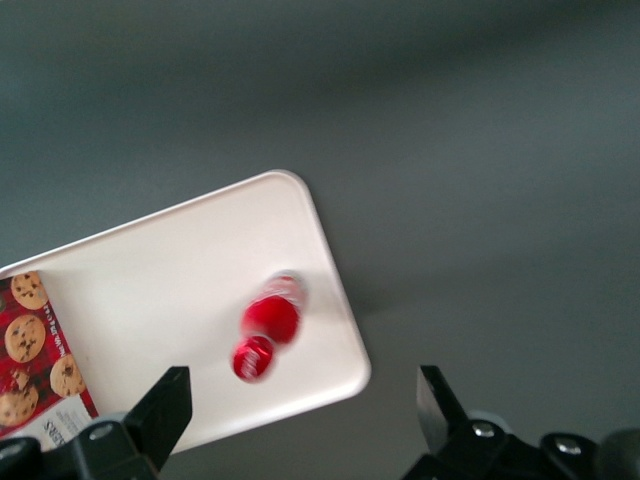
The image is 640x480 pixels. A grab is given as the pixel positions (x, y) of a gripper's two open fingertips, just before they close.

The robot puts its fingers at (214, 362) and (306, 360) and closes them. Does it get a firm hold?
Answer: Yes

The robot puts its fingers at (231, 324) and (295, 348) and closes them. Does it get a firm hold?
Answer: Yes

